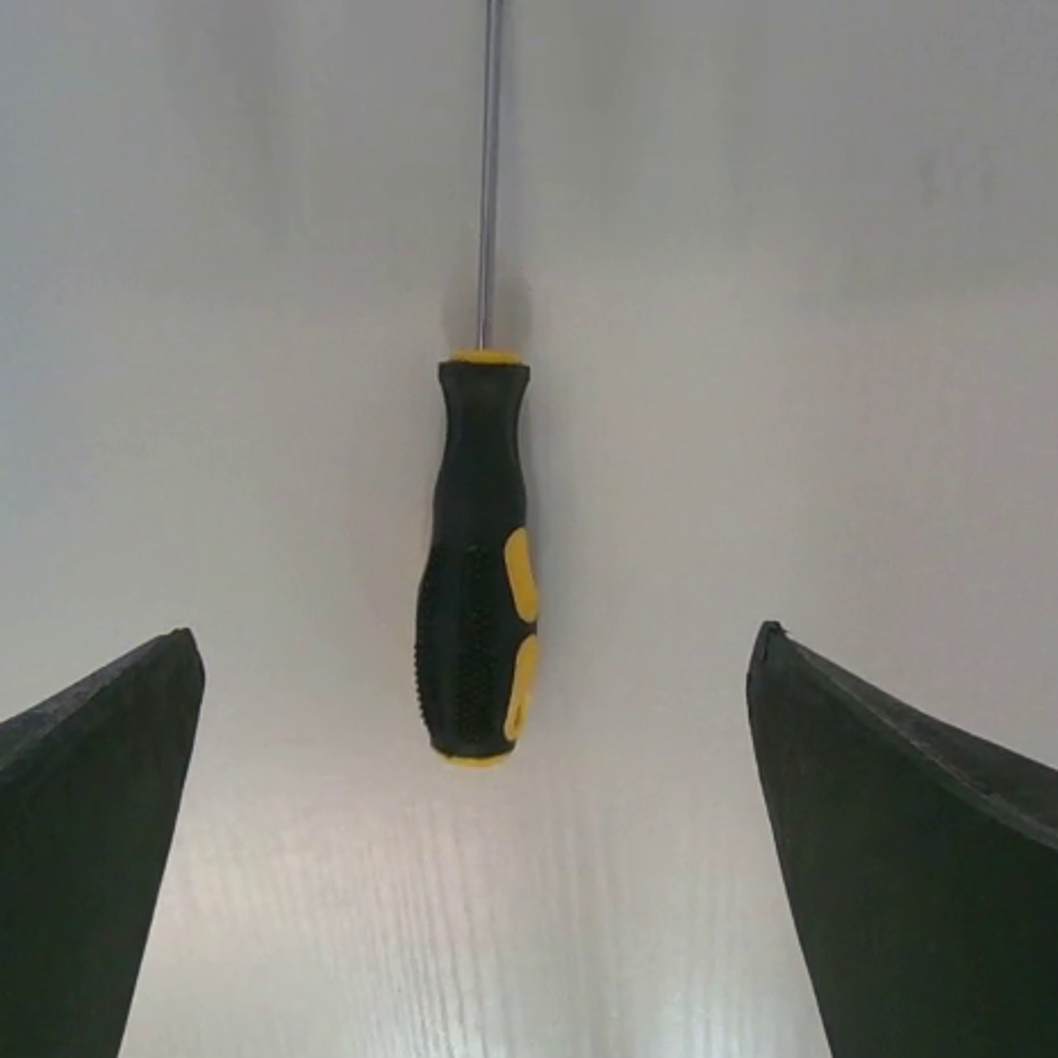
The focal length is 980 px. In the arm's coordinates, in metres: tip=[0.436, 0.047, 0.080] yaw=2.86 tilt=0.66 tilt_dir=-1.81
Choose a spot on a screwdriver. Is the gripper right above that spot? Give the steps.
Screwdriver: pixel (476, 647)
Going straight down, the gripper lands at: (481, 577)
Error right in the image ≈ 0.000 m
Error up in the image ≈ -0.014 m
Image right, in the arm's axes = (cos(yaw), sin(yaw)) = (cos(2.86), sin(2.86)) = (-0.961, 0.278)
Image up, in the arm's axes = (-sin(yaw), cos(yaw)) = (-0.278, -0.961)
Move = error right × image right + error up × image up = 0.000 × (-0.961, 0.278) + (-0.014) × (-0.278, -0.961) = (0.004, 0.013) m
Target = tip + move = (0.436, 0.047) + (0.004, 0.013) = (0.440, 0.060) m
Distance to move = √(0.004² + 0.013²) = 0.014 m
Lined up (within 0.02 m)? 0.014 < 0.02, so yes
